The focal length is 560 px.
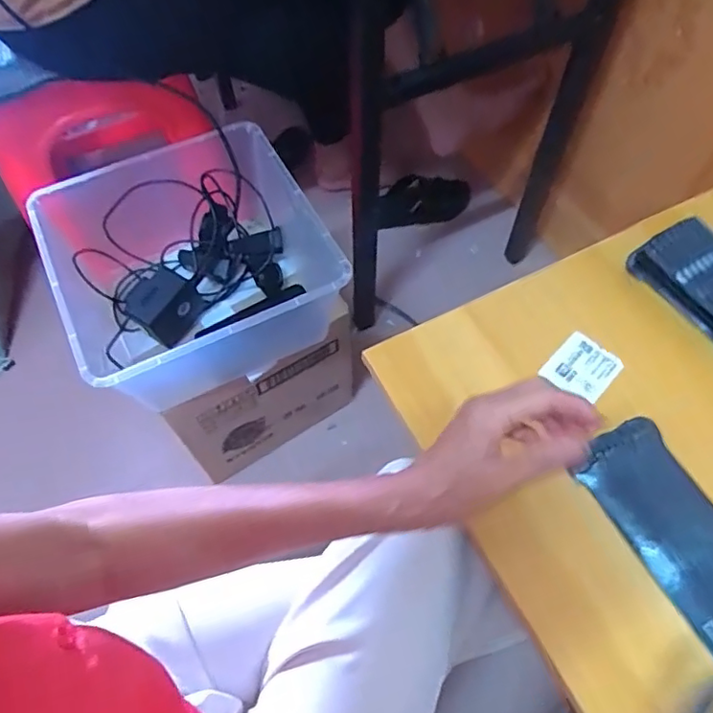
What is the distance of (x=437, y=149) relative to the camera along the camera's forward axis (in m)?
1.119

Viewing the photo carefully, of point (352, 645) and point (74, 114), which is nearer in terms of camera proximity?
point (352, 645)

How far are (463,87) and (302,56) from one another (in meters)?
0.305

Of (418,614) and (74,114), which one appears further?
(74,114)

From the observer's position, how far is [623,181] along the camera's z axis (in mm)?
899

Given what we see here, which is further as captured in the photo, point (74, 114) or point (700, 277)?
point (74, 114)

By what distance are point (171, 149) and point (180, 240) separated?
11.6 cm

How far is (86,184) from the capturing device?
2.295 ft

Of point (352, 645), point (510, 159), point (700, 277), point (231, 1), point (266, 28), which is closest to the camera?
point (352, 645)

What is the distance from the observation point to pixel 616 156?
0.906 meters

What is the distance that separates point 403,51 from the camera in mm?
1026

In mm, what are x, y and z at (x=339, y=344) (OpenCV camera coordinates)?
(-25, -18, 829)

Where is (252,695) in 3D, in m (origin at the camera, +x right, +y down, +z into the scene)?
(-0.082, 0.267, 0.442)

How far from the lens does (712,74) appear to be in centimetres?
74.5

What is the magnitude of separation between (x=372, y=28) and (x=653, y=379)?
0.749 meters

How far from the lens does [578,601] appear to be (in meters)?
0.400

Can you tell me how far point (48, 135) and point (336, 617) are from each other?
2.576 feet

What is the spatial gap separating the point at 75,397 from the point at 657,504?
1.099 meters

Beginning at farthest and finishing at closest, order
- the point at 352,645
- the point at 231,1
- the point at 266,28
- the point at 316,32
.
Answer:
the point at 316,32, the point at 266,28, the point at 231,1, the point at 352,645

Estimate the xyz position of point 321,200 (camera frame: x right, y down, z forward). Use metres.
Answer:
(-0.080, -0.357, 1.287)

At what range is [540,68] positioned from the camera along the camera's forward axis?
970 mm

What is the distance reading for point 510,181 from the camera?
3.910 ft

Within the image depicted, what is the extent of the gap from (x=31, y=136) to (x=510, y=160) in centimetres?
85.8
